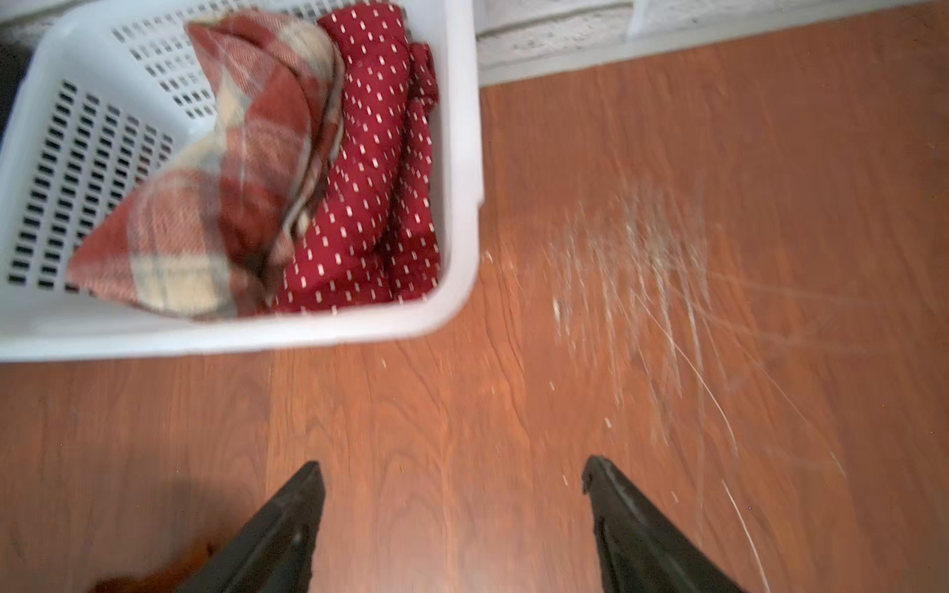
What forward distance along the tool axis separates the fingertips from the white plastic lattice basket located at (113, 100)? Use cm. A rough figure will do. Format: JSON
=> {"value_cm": 27}
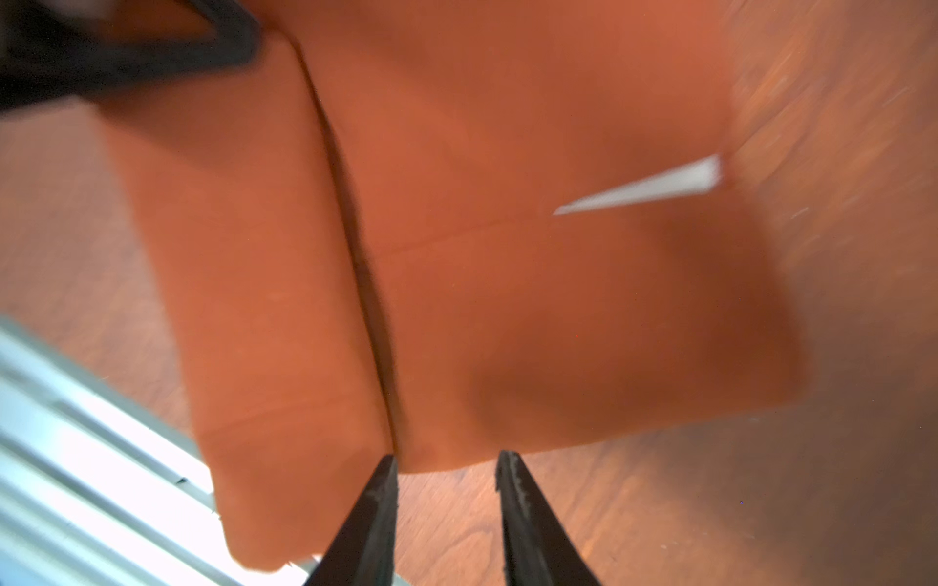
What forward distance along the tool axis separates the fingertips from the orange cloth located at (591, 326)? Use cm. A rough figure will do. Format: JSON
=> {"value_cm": 7}
